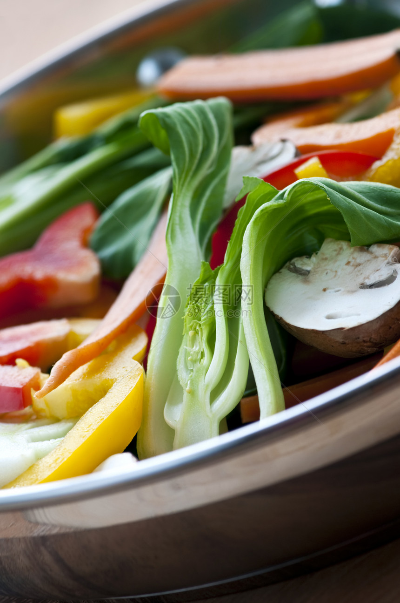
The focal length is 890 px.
(1) Which of the orange carrot slice at (118, 310) and the yellow bell pepper slice at (93, 434) is the camera farther from?
A: the yellow bell pepper slice
B: the orange carrot slice
Solution: B: the orange carrot slice
(2) What does the green leafy vegetable at (183, 238) measure lengthwise?
A: 14 cm
B: 6 cm
Solution: A: 14 cm
(3) What's the depth to the red bell pepper slice at (286, 178)?
A: 33 cm
B: 21 cm
Solution: A: 33 cm
